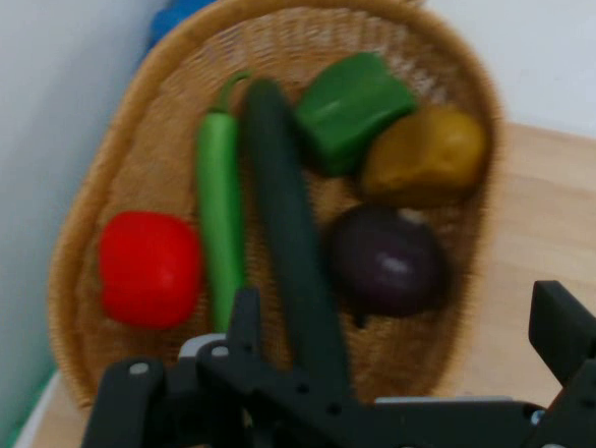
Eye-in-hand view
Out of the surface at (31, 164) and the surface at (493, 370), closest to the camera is the surface at (493, 370).
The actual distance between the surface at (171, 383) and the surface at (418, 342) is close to 29.8 cm.
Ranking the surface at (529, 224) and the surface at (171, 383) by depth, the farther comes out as the surface at (529, 224).
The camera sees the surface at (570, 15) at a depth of 53.3 cm.
